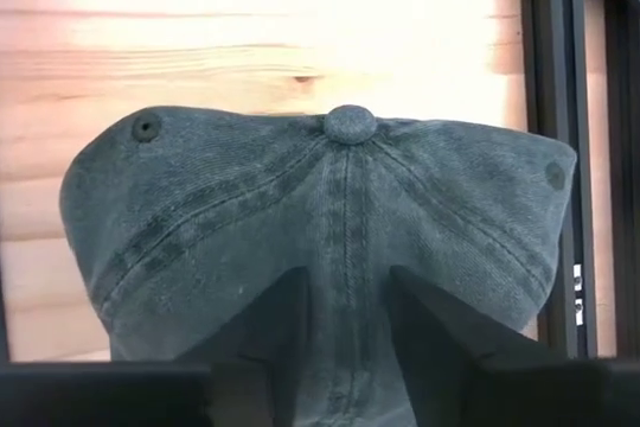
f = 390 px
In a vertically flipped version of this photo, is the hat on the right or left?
left
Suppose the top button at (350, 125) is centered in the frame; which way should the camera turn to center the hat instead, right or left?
left
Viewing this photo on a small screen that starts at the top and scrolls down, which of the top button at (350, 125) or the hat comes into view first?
the top button
